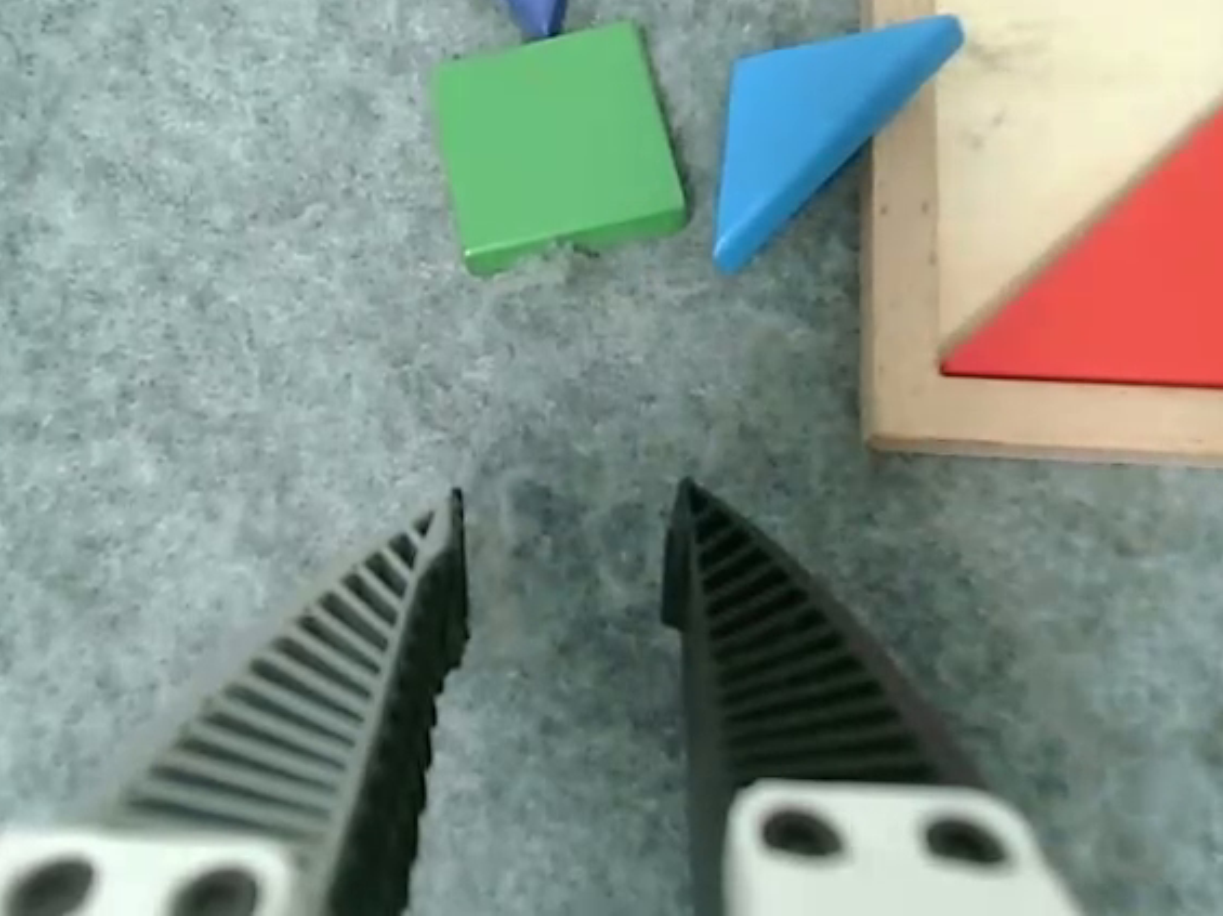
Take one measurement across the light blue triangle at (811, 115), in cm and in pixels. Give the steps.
Physical span ≈ 2.3 cm
Endpoints: (752, 55), (852, 157)
Span in the image = √((852 − 752)² + (157 − 55)²) = 143 px
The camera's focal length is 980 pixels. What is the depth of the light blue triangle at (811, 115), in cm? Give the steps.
Distance = focal length × physical span ÷ span in the image = 980 × 2.3 ÷ 143 = 15.8 cm
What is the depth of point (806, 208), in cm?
15.8
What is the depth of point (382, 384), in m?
0.16
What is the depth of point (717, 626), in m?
0.10
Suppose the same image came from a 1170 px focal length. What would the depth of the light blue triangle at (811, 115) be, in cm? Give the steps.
Distance = focal length × physical span ÷ span in the image = 1170 × 2.3 ÷ 143 = 18.8 cm
